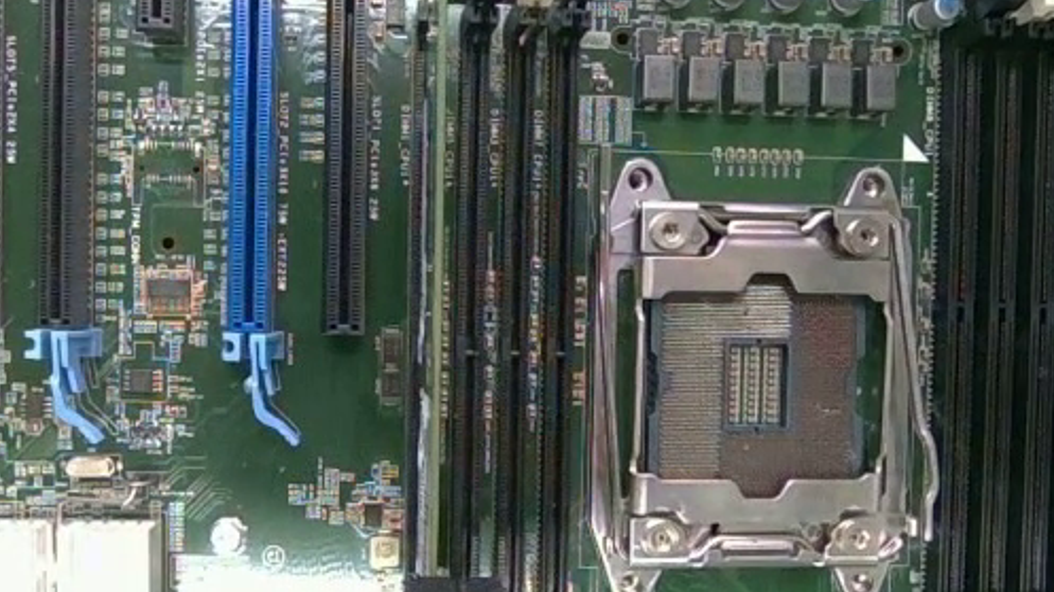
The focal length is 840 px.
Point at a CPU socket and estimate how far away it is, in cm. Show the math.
Position in the image: (756, 402)
Endpoints: (762, 204), (762, 565)
Size in pixels = 565 - 204 = 361 px
Physical size ≈ 8.4 cm
Depth = focal length · physical size / size in pixels = 840 · 8.4 / 361 = 19.5 cm
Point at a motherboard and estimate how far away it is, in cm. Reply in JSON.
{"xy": [280, 221], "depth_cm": 19.1}
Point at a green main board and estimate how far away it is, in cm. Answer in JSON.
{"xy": [312, 578], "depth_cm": 19.3}
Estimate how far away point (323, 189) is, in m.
0.191
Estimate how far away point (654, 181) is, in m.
0.193
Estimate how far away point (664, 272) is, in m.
0.187
